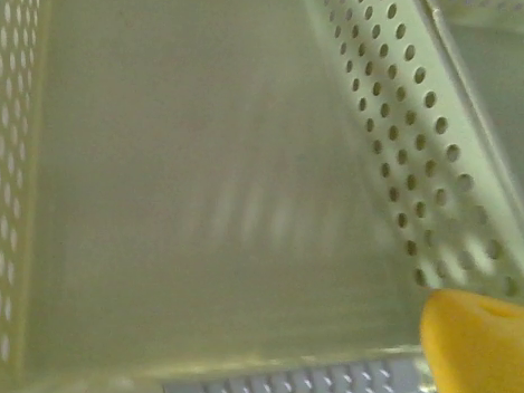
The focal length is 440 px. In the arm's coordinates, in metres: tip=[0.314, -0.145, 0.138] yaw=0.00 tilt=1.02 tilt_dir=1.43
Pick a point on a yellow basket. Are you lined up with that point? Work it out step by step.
Yellow basket: pixel (225, 171)
Where the gripper would land if lowered vertically: (142, 366)
Gap right in the image ≈ 0.039 m
Gap up in the image ≈ 0.102 m
Image right, in the arm's axes = (cos(yaw), sin(yaw)) = (cos(0.00), sin(0.00)) = (1.000, 0.000)
Image up, in the arm's axes = (-sin(yaw), cos(yaw)) = (0.000, 1.000)
Move = gap right * image right + gap up * image up = 0.039 * (1.000, 0.000) + 0.102 * (0.000, 1.000) = (0.039, 0.102) m
New position = tip + move = (0.314, -0.145) + (0.039, 0.102) = (0.353, -0.043) m
Distance to move = sqrt(0.039^2 + 0.102^2) = 0.109 m
Lined up (within 0.02 m)? 0.109 >= 0.02, so no
